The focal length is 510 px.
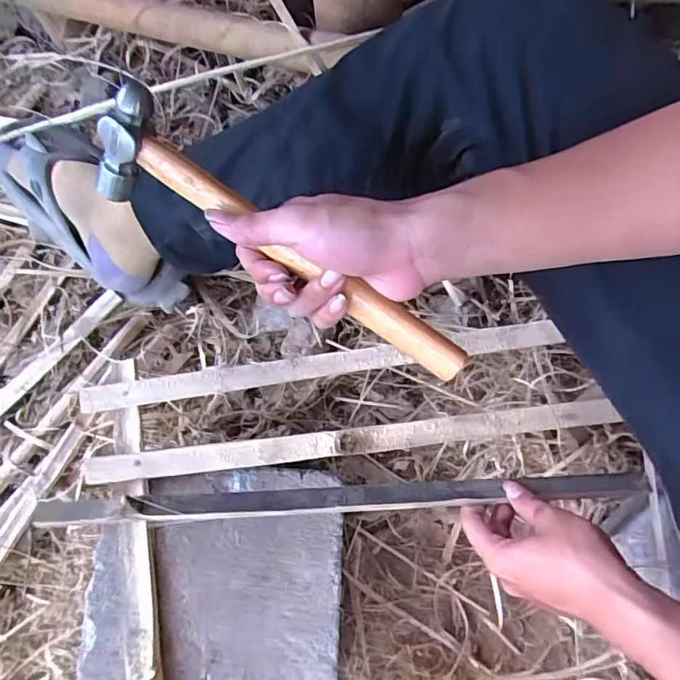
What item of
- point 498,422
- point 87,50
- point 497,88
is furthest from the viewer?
point 87,50

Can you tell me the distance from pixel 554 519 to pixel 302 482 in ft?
0.690

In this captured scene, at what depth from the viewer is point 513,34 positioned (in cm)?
33.8

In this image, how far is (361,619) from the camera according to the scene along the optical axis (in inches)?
19.48

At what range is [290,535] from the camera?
0.445 metres

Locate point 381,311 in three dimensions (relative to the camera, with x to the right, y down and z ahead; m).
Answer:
(0.026, -0.018, 0.319)

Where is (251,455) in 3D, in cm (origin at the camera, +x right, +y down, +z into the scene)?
(-7.8, 10.1, 44.3)

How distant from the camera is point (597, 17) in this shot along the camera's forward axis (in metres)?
0.341

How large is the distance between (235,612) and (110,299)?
350 mm

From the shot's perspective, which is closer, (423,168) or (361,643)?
(423,168)

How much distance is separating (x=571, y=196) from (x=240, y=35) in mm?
407

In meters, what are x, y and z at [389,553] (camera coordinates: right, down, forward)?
(0.051, 0.220, 0.520)

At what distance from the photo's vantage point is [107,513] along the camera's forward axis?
410 mm

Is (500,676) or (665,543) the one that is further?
(500,676)

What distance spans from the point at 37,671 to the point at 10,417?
24.5 cm

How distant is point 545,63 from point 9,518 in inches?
23.54

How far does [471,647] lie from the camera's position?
487 mm

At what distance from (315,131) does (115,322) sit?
31.6 centimetres

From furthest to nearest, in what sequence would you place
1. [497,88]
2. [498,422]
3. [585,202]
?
[498,422], [497,88], [585,202]

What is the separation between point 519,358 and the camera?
52.9 cm

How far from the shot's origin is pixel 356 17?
1.827ft

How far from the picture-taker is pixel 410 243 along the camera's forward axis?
28.6 centimetres

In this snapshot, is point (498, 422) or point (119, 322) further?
point (119, 322)
